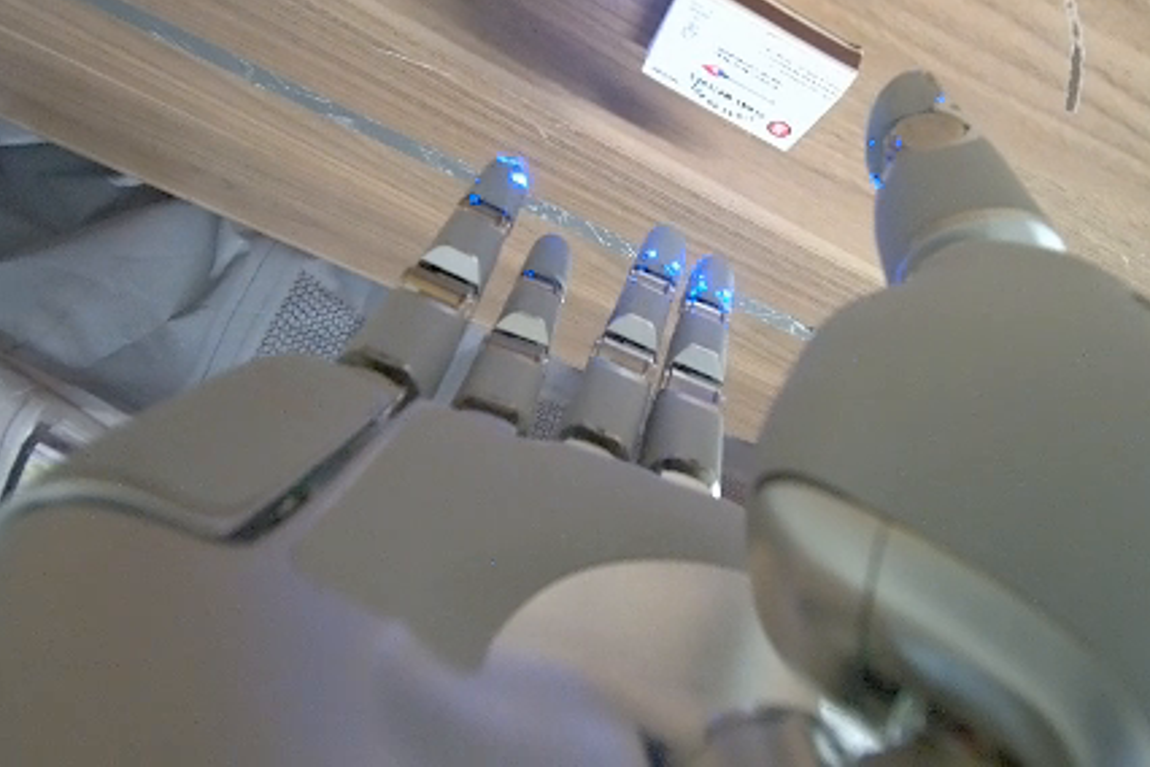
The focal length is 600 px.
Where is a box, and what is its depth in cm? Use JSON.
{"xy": [743, 55], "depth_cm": 16.9}
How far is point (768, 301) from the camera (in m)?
0.321
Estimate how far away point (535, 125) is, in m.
0.250
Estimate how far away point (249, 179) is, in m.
0.401
